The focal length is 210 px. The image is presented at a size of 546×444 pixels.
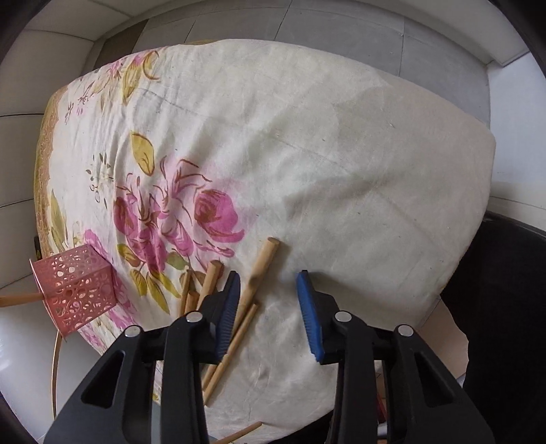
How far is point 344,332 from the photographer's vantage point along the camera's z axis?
0.068 metres

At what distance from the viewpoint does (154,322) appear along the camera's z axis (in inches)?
7.50

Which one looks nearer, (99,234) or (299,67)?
(299,67)

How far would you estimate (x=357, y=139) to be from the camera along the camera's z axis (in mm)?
95

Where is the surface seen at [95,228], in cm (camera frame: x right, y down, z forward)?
(-21.4, 0.4, 19.3)

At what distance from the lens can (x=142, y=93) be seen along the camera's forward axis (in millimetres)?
130

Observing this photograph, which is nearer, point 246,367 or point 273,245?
point 273,245

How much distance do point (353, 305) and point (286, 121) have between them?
4.56 inches

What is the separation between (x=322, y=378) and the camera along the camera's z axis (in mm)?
138

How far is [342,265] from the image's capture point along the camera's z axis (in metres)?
0.115

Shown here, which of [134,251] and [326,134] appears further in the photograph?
[134,251]

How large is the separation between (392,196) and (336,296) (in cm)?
6.8

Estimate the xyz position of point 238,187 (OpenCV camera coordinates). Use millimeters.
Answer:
(-19, -23, 124)

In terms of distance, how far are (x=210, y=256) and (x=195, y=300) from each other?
4.4 centimetres

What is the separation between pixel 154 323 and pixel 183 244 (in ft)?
0.401

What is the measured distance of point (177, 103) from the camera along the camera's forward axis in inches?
4.82

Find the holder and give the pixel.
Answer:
[75, 290]

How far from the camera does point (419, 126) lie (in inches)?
3.24
